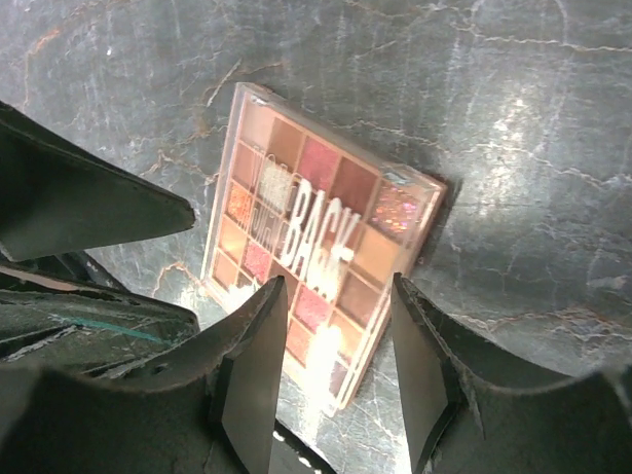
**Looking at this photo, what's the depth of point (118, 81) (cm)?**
28.2 cm, roughly.

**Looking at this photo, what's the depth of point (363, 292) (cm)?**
17.0 cm, roughly.

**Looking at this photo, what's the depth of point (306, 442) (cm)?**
22.1 cm, roughly.

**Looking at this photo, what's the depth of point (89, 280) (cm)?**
37.2 cm, roughly.

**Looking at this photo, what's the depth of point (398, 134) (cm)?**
15.2 cm, roughly.

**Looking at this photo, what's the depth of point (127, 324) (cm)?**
13.4 cm, roughly.

